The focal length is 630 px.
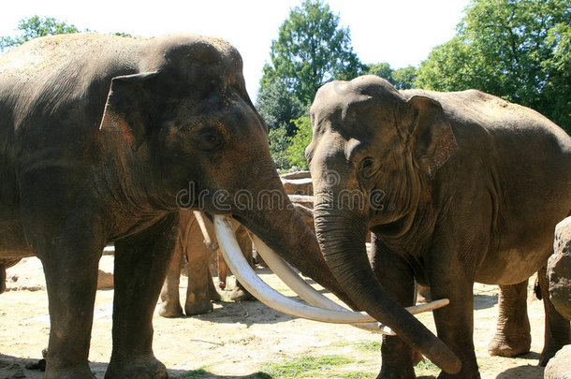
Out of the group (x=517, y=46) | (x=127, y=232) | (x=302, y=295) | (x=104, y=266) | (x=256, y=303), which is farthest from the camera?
(x=517, y=46)

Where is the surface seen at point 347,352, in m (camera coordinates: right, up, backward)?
(0.58, -1.52, -5.82)

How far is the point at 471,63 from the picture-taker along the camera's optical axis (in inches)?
1008

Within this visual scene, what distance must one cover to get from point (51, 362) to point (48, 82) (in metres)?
1.81

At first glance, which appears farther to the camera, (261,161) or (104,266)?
(104,266)

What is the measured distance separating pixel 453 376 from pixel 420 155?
1527 mm

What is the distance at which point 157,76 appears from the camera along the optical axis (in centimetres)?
397

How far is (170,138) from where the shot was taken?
3.95 metres

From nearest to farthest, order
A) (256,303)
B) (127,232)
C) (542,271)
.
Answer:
1. (127,232)
2. (542,271)
3. (256,303)

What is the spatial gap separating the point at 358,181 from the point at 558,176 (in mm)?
2059

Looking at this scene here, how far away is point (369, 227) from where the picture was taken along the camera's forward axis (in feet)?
14.6

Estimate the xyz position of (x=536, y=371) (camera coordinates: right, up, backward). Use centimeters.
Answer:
(213, -154, -530)

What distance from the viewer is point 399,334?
3557 mm

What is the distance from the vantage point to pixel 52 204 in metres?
3.86

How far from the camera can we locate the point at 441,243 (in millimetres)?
4395

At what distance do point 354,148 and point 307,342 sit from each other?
2.93 metres

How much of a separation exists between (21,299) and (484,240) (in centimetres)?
793

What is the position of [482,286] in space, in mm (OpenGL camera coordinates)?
(3303, -1632, -10492)

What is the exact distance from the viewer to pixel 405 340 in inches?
139

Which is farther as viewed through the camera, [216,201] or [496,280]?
[496,280]

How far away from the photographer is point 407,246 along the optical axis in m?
4.63

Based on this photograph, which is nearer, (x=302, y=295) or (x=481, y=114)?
(x=302, y=295)

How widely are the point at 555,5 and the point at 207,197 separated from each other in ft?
78.8
